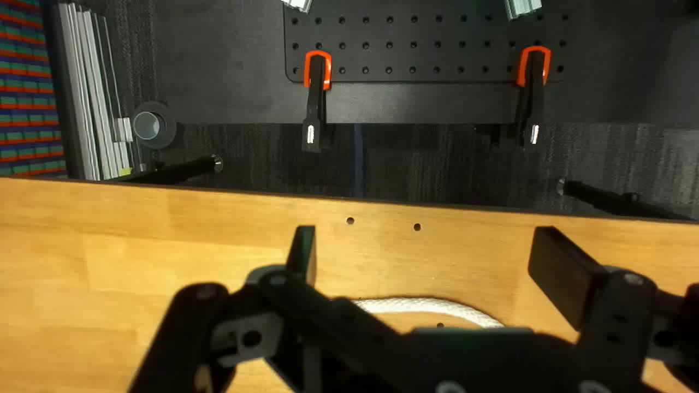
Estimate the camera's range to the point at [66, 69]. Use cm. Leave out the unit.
115.6

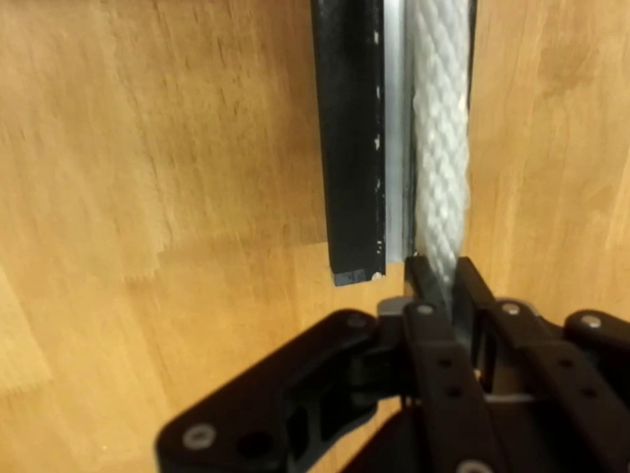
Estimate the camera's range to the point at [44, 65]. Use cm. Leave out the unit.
23.1

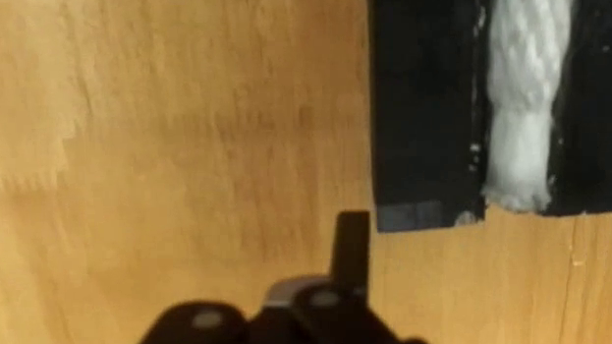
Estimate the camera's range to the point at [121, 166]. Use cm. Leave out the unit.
23.4

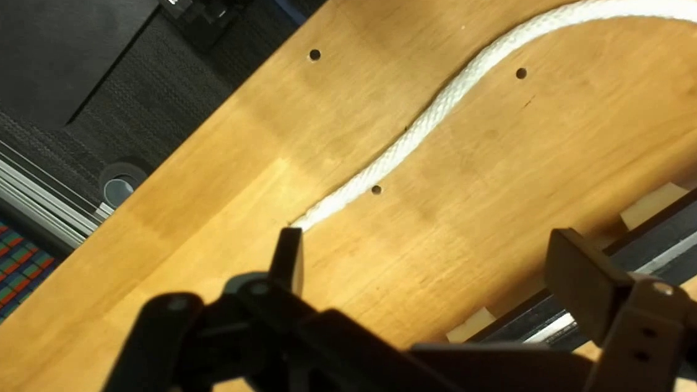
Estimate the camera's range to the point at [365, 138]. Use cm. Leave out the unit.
40.6

